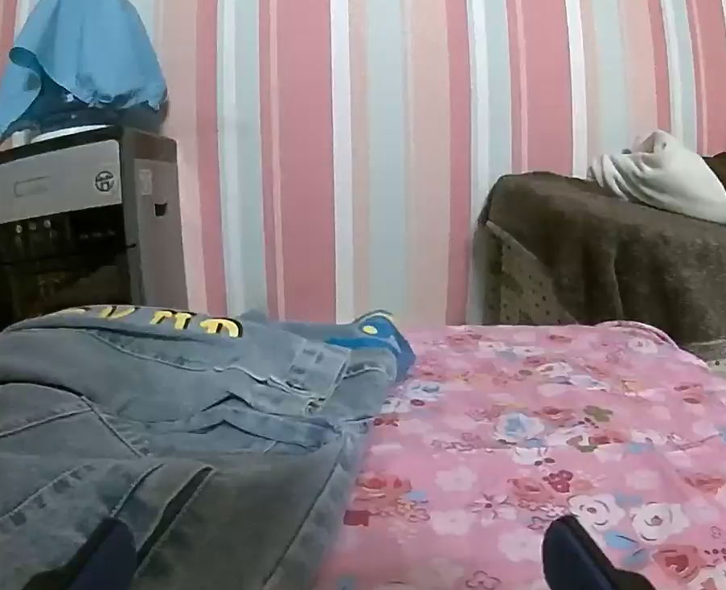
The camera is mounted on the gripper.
pink floral sheet visible	yes
estimated depth of the surface at x=219, y=95 (metres)	0.966
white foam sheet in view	no
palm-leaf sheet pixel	not found
